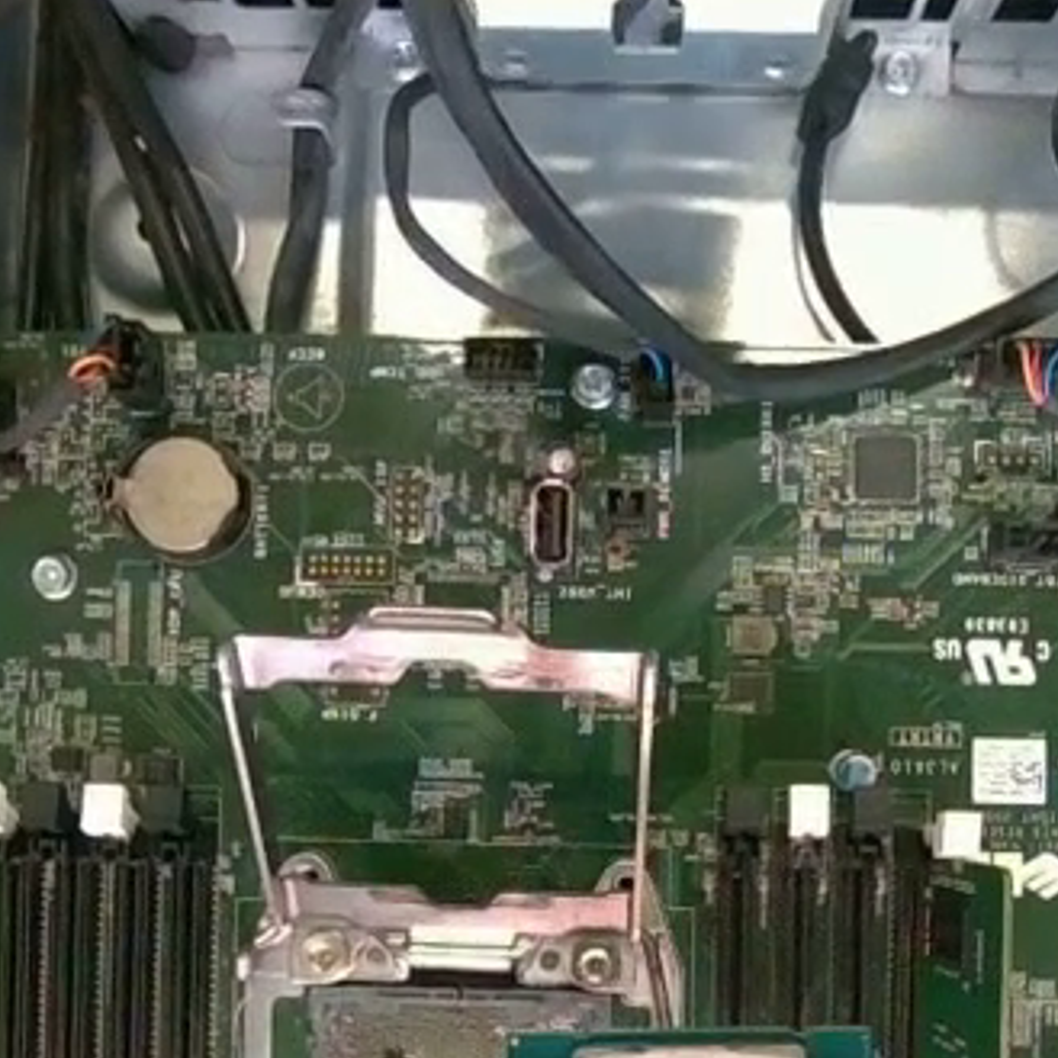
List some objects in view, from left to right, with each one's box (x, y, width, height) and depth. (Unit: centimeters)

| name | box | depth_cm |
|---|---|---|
| black cable | [383, 74, 254, 280] | 24.1 |
| black memory slot | [714, 785, 55, 241] | 21.9 |
| black memory slot | [788, 839, 58, 190] | 21.7 |
| black cable | [794, 32, 84, 312] | 23.0 |

